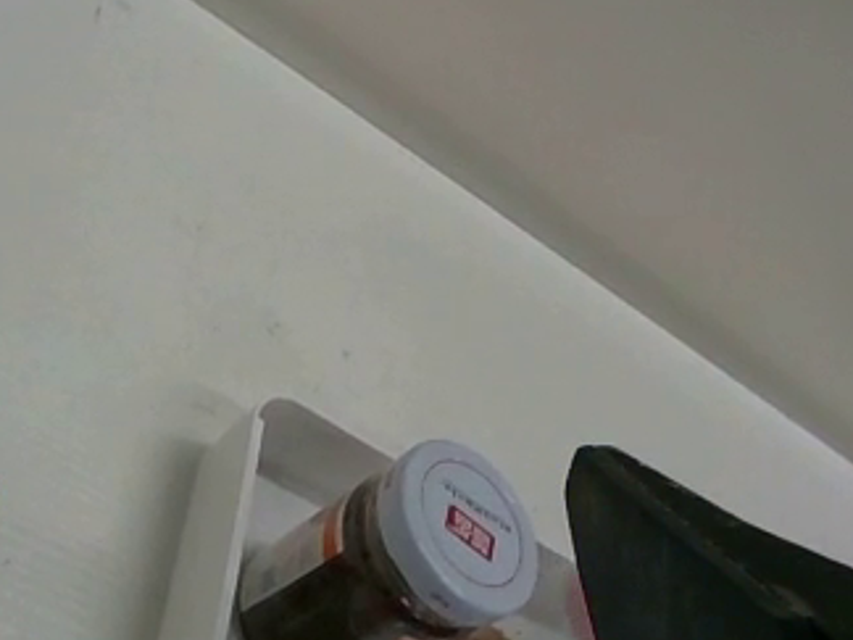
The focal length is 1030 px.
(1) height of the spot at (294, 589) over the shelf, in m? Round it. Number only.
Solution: 0.04
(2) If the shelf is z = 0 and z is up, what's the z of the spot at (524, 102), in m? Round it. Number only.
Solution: 0.06
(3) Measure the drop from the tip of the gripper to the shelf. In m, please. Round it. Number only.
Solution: 0.20
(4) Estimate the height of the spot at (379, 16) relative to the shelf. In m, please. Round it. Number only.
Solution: 0.04
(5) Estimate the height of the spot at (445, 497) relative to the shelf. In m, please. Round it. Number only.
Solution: 0.10
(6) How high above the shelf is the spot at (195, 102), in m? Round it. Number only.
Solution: 0.00
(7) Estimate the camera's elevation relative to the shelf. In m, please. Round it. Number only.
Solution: 0.30
